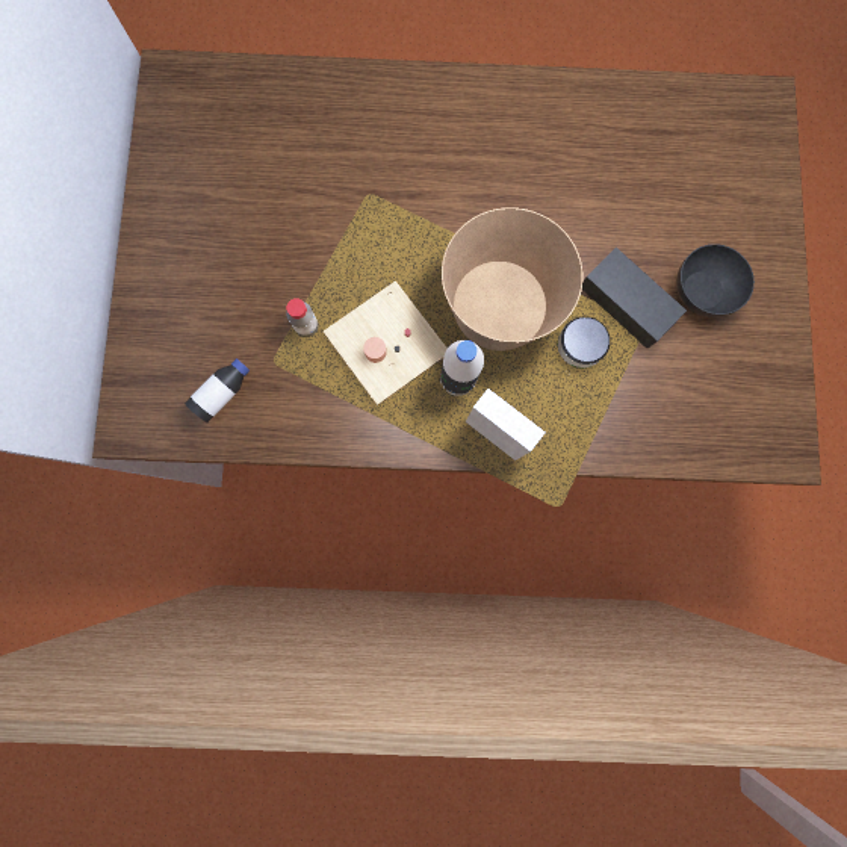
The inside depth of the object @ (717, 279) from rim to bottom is 2.0 in.
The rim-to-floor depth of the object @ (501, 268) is 5.4 in.
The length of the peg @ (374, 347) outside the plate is 1.1 in.
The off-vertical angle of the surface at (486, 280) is 90°.
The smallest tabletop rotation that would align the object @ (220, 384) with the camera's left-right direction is 48°.
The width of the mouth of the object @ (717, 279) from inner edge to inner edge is 4.8 in.
